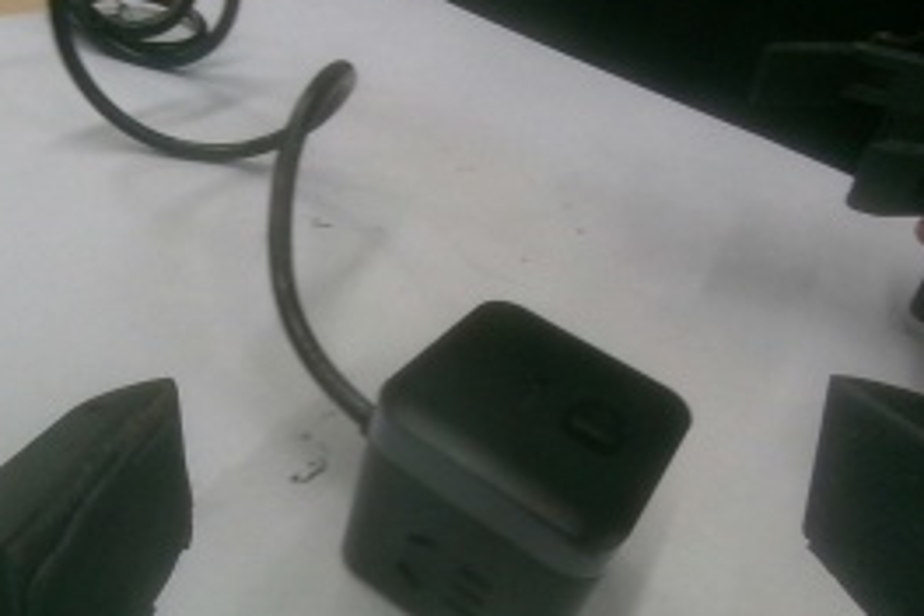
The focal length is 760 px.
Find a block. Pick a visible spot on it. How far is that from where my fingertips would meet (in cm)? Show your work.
Where the fingertips would meet: pixel (488, 418), depth ≈ 11.4 cm
Block: pixel (516, 481), depth ≈ 15.1 cm
Forward = object depth − fingertip depth = 15.1 − 11.4 = 3.7 cm
Right of the fingertips ≈ 0.9 cm
Down from the fingertips ≈ 1.5 cm
Straight-line distance = √(forward² + right² + down²) = √(3.7² + 0.9² + 1.5²) = 4.1 cm
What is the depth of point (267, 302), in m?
0.27
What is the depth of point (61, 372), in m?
0.22
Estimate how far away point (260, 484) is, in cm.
20.8
